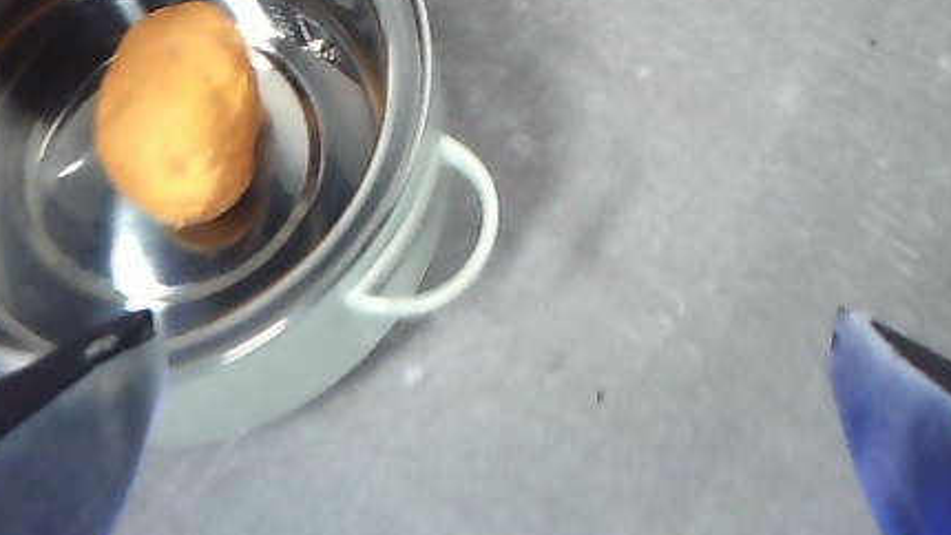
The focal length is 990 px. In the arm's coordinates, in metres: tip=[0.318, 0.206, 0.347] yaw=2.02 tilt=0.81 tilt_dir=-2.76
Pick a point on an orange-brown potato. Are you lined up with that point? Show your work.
Orange-brown potato: pixel (180, 113)
Spot straight below the gripper: (440, 520)
Gap right in the picture ≈ -0.108 m
Gap up in the picture ≈ 0.140 m
Picture right, in the arm's axes = (cos(yaw), sin(yaw)) = (cos(2.02), sin(2.02)) = (-0.434, 0.901)
Picture up, in the arm's axes = (-sin(yaw), cos(yaw)) = (-0.901, -0.434)
Move = gap right · picture right + gap up · picture up = -0.108 · (-0.434, 0.901) + 0.140 · (-0.901, -0.434) = (-0.079, -0.158) m
New position = tip + move = (0.318, 0.206) + (-0.079, -0.158) = (0.239, 0.048) m
Length of the move = √((-0.079)² + (-0.158)²) = 0.177 m
Lined up (within 0.02 m)? 0.177 ≥ 0.02, so no
